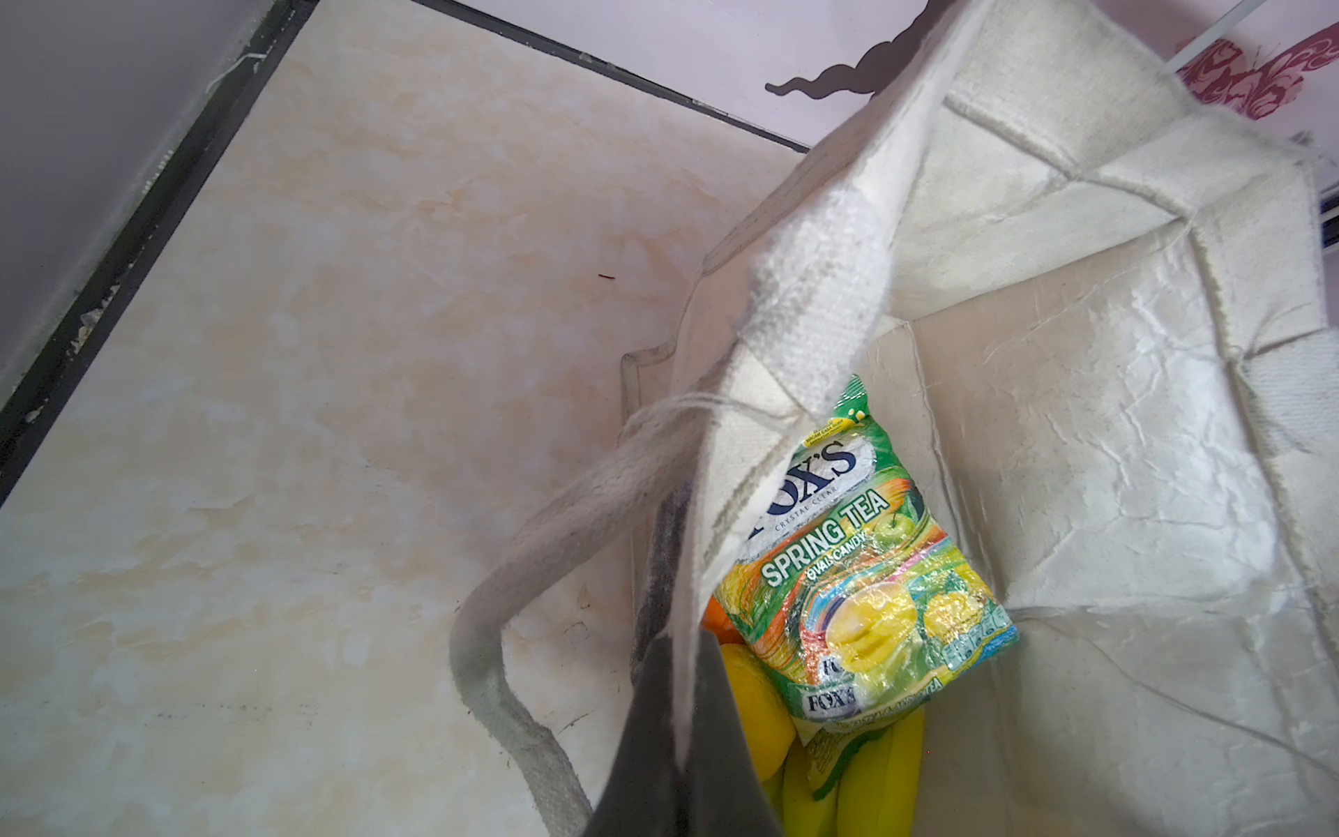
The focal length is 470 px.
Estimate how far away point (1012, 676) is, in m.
0.248
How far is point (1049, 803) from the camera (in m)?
0.215
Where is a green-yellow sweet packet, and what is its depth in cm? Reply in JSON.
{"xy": [862, 572], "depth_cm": 23.4}
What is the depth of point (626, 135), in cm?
45.0
